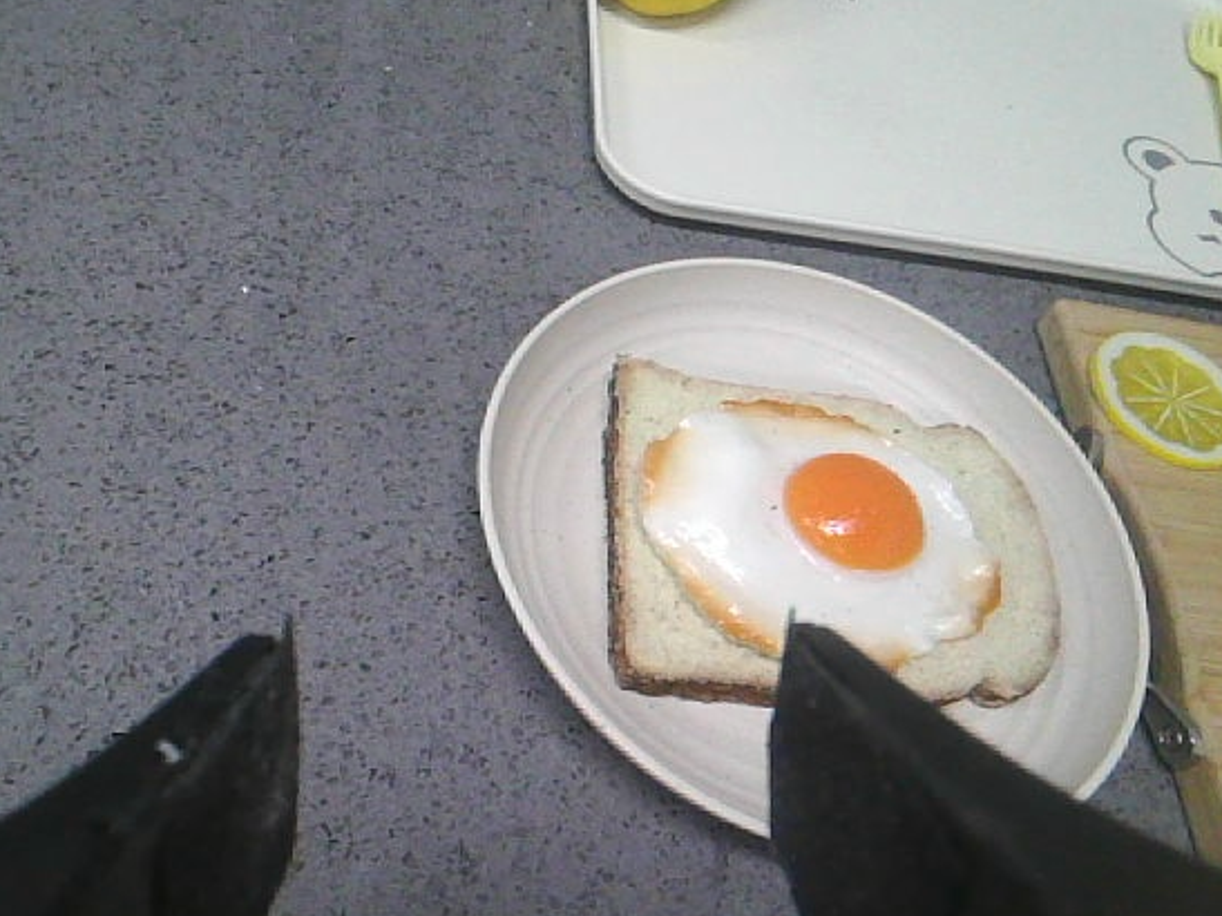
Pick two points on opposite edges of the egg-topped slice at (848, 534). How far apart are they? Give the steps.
Physical size: about 10.6 cm
Edge pixels: (642, 516), (987, 547)
Apparent size = sqrt((987 - 642)^2 + (547 - 516)^2) = 346 px
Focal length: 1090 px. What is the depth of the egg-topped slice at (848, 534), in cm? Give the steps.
Distance = focal length * physical size / apparent size = 1090 * 10.6 / 346 = 33.4 cm
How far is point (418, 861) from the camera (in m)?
0.262
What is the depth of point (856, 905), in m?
0.093
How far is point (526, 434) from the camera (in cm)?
32.9
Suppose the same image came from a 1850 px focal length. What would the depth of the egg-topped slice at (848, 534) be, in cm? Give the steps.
Distance = focal length * physical size / apparent size = 1850 * 10.6 / 346 = 56.7 cm
